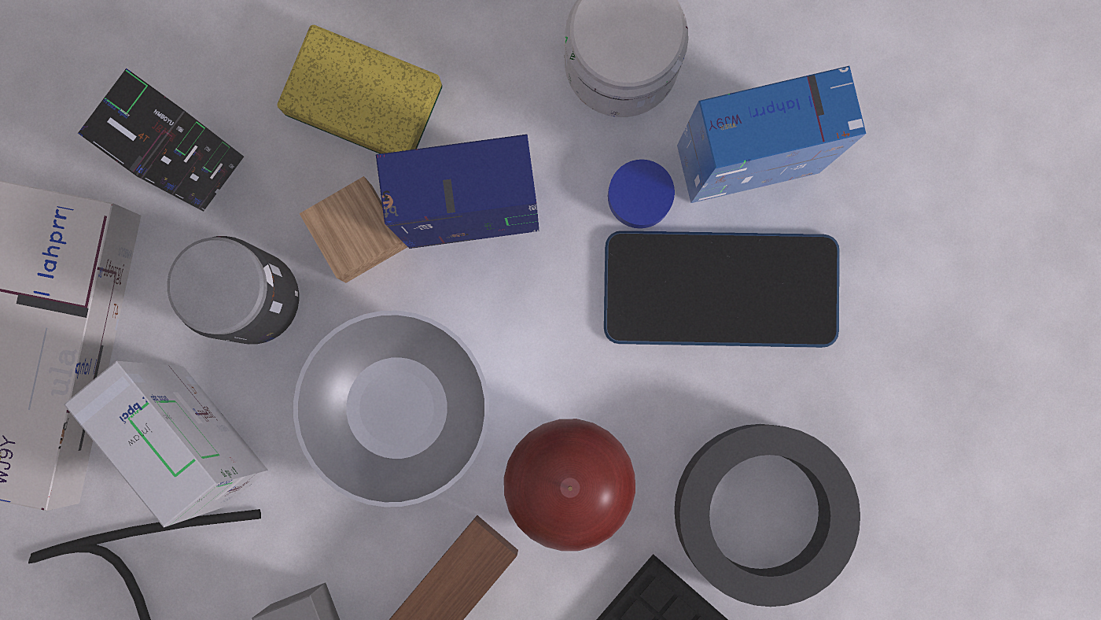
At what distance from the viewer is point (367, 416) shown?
108.4 centimetres

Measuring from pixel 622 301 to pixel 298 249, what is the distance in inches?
8.54

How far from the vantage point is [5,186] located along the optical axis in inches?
40.33

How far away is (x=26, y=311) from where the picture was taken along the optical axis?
102.0 cm

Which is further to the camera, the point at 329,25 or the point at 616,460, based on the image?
the point at 329,25

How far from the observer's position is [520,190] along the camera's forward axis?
0.93 m

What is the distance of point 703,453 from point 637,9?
0.915 ft

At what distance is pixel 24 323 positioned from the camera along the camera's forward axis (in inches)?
40.15

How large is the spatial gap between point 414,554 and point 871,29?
18.14 inches

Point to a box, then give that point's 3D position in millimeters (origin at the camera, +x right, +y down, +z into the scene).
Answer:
[166,439], at (-214, 72, 920)

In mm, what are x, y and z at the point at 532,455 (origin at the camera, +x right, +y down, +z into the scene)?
(-11, 90, 1020)

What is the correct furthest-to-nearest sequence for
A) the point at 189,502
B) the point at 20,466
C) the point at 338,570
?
the point at 338,570
the point at 20,466
the point at 189,502

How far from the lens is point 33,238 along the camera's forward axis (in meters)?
1.02

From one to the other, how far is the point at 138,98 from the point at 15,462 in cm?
25.2

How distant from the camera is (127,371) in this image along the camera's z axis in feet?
3.04

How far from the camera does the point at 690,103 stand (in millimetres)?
1098

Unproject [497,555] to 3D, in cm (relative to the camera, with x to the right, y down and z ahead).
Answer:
(-3.3, 15.5, 104.2)
